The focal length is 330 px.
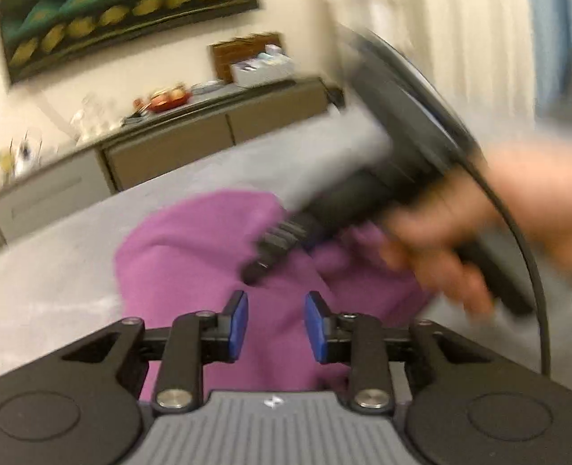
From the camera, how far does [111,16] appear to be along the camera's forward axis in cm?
114.1

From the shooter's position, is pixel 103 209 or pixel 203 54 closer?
pixel 103 209

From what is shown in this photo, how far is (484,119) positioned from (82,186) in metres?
1.364

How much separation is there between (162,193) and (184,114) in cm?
99.1

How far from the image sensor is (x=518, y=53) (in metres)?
1.108

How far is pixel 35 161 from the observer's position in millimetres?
1142

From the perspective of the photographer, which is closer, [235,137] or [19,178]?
[19,178]

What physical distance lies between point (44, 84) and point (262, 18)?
116.8cm

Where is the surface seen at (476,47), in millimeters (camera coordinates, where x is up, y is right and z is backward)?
(897, 944, -1277)

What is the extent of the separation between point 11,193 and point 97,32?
0.796 metres

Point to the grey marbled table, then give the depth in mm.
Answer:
[27, 300], 306 mm

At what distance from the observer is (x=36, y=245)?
415 millimetres

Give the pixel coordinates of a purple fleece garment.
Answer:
(192, 250)

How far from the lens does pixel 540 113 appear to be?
1167mm

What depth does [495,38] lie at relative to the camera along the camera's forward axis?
1.169 metres

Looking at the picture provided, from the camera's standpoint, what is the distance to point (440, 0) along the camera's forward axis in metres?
1.295

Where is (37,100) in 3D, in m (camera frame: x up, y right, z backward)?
(0.609, -1.145, -1.162)

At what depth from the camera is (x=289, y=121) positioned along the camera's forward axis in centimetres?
152.0

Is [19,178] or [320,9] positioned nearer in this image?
[19,178]
